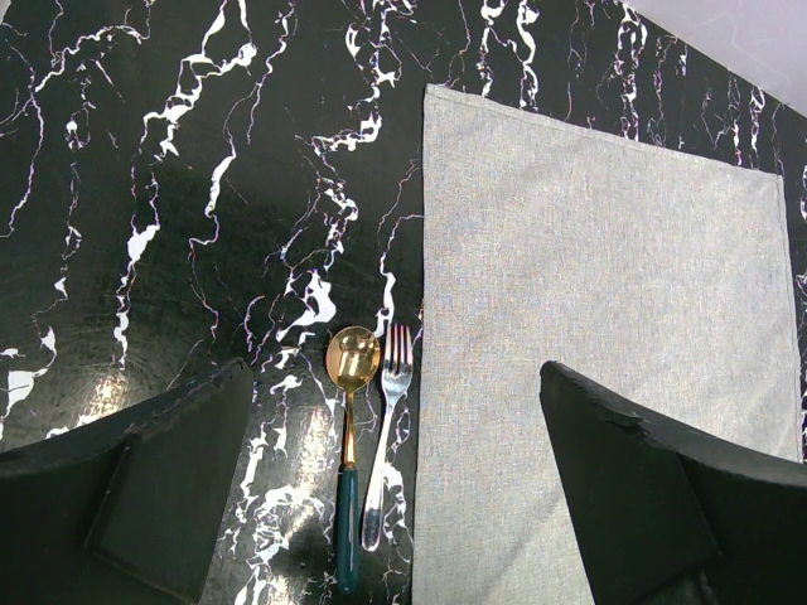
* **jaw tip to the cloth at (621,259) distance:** 16.1 inches
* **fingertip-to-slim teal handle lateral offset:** left: 1.5 inches
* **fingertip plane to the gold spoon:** 4.8 inches
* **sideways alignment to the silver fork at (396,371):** left: 0.2 inches
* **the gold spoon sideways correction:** left: 1.4 inches
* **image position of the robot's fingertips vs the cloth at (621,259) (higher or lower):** lower
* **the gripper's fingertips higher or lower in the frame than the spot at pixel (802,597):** higher
